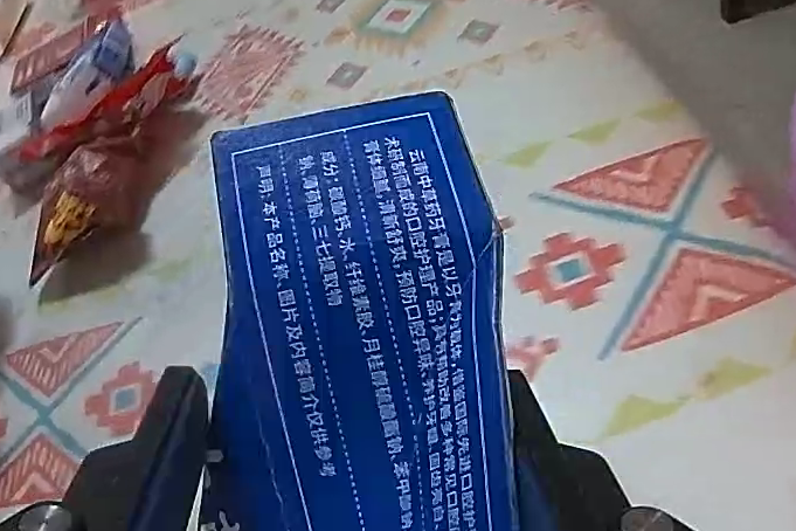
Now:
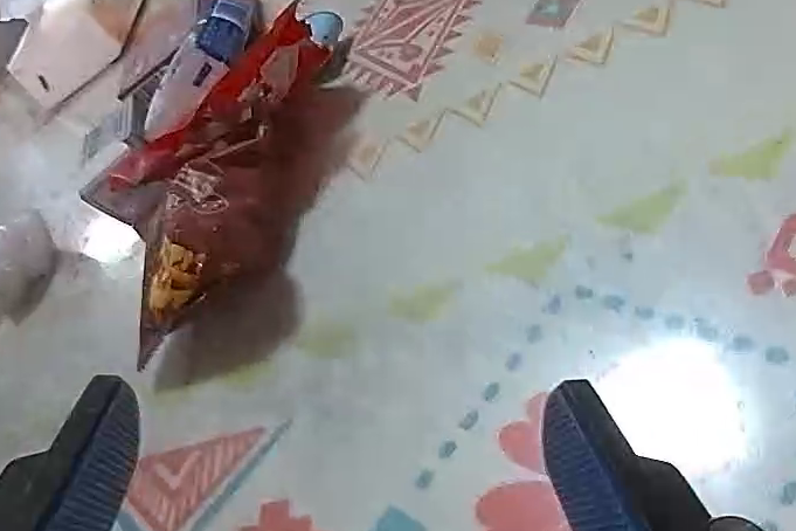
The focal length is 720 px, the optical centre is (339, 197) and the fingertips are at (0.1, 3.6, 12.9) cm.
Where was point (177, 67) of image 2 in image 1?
[73, 77]
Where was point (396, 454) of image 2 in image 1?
[213, 332]
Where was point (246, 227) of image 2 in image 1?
[121, 194]
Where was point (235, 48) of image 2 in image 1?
[119, 69]
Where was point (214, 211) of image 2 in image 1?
[101, 180]
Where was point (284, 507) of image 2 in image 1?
[135, 366]
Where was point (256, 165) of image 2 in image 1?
[129, 155]
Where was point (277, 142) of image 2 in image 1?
[141, 142]
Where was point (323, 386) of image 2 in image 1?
[166, 296]
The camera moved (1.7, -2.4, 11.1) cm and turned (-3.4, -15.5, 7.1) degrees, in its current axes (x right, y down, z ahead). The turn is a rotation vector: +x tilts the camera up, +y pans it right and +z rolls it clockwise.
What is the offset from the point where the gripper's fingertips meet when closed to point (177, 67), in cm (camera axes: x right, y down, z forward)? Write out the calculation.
Same point in image 1: (73, 77)
Lens distortion: too large to triangulate
Depth by eye: about 28.9 cm
Right of the camera: about -6.7 cm
Down from the camera: about -5.4 cm
Offset = (right, down, depth) - fingertips = (-6.7, -5.4, 28.9) - (0.1, 3.6, 12.9) = (-6.8, -9.0, 16.0) cm
Is that point where the fingertips would close? no
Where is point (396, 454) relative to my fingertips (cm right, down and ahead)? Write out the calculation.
Same point in image 1: (213, 332)
Lens distortion: small
With the camera's turn undone = (213, 332) rotated by (3.4, 15.5, -7.1) degrees = (424, 289)
Parallax in y = 289 - 454 = -165 px
Pixels from centre = 289 - 197 = 92 px
Depth = (focal length * move down - pixels from centre * move ahead) / parallax = (720 * (-2.4) - 92 * 11.1) / (-165) = (-1728 - 1021.2) / (-165) = -2749.2 / (-165) = 16.7 cm
Right of the camera: about 1.4 cm
Down from the camera: about 6.2 cm
Offset = (right, down, depth) - fingertips = (1.4, 6.2, 16.7) - (0.1, 3.6, 12.9) = (1.3, 2.6, 3.8) cm
Is that point where the fingertips would close? no
